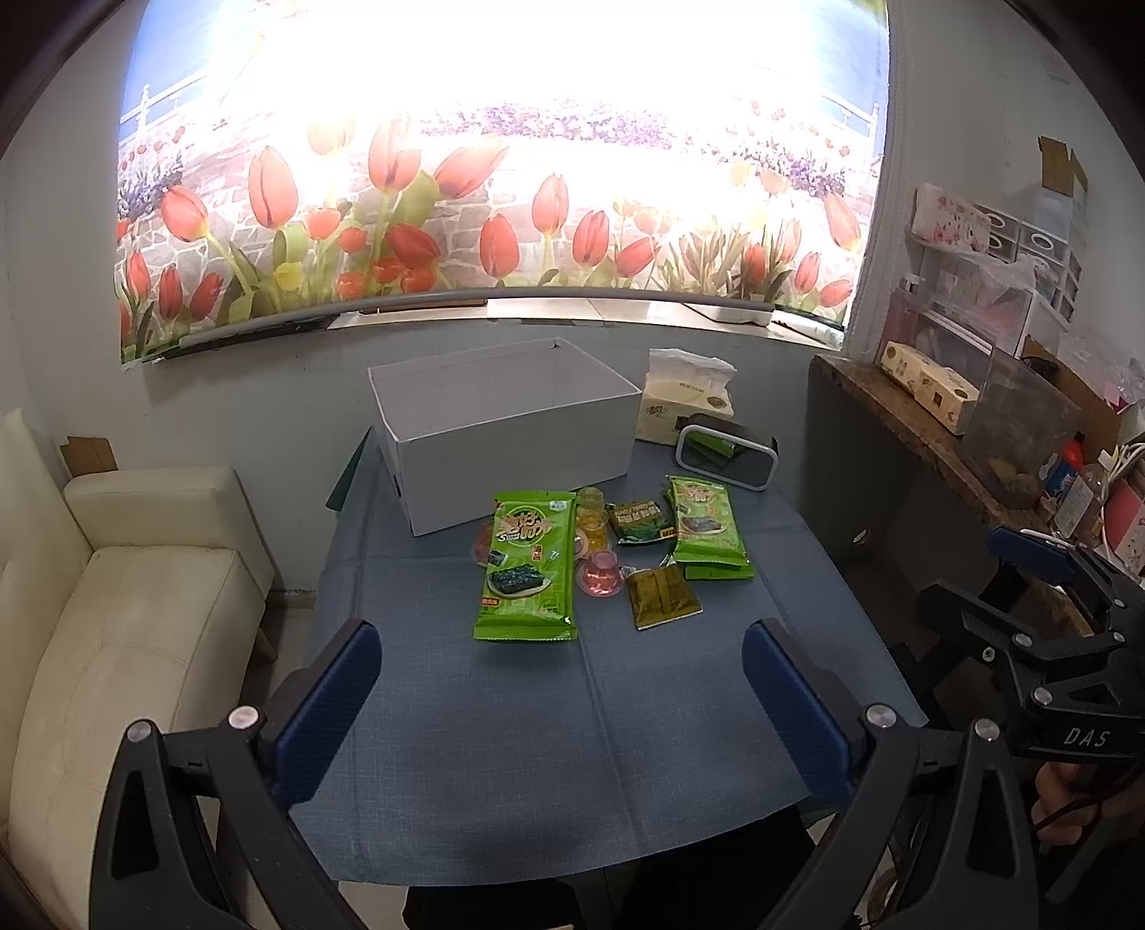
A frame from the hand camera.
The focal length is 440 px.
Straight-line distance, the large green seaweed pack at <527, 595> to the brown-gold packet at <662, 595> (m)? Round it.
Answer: ~0.13 m.
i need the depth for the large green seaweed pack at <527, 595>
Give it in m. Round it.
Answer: ~0.36 m.
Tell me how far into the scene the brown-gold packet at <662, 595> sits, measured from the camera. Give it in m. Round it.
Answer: ~0.40 m.
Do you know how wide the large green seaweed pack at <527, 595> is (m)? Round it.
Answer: ~0.07 m.
